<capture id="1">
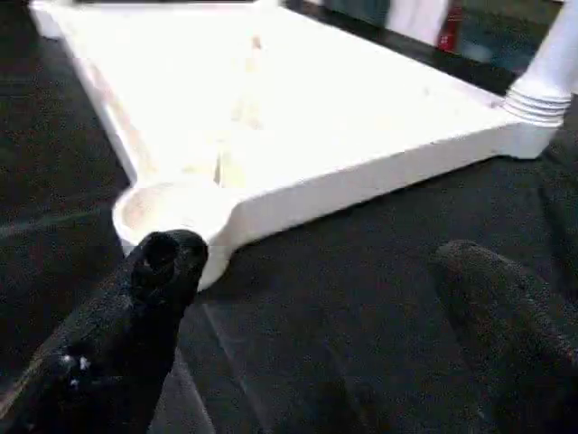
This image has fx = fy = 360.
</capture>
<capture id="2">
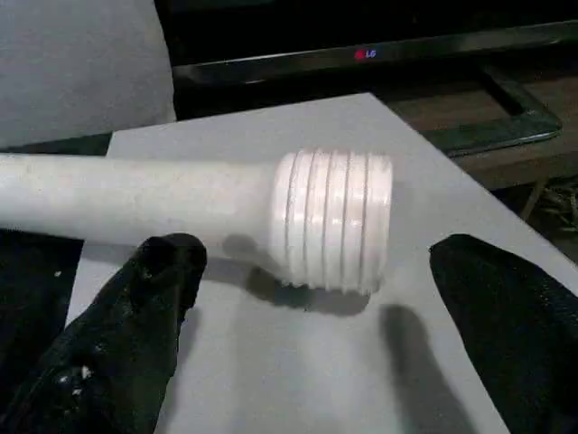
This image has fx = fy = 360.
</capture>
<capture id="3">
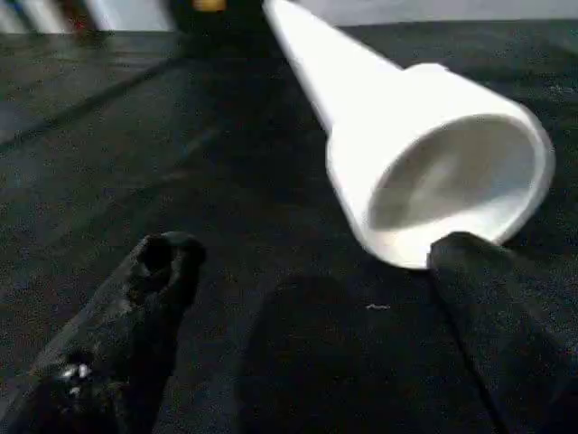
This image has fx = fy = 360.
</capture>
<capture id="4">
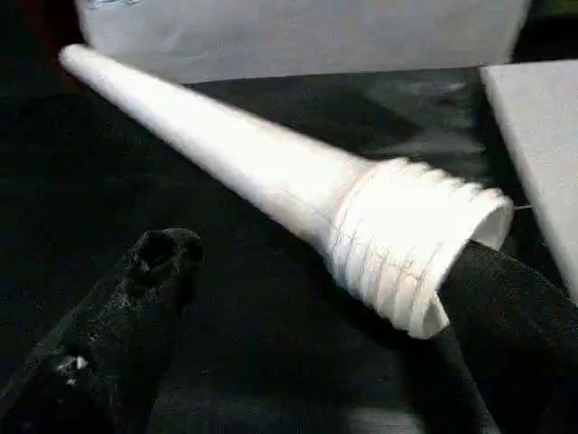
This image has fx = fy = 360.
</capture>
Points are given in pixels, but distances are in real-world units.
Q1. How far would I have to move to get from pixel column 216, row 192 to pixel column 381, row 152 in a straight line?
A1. 3.9 inches

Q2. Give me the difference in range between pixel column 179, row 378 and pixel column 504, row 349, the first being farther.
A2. 2.5 inches

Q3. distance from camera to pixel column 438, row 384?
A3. 4.8 inches

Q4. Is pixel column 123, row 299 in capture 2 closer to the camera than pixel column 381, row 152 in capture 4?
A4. yes

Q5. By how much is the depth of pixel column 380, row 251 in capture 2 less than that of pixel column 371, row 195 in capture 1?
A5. 5.5 inches

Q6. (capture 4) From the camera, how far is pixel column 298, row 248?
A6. 6.7 inches

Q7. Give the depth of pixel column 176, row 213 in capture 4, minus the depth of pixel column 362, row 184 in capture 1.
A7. -1.8 inches

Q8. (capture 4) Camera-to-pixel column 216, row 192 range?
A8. 8.3 inches

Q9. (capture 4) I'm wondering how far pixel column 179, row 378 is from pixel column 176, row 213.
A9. 3.8 inches

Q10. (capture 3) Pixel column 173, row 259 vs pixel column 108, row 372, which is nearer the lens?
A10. pixel column 108, row 372

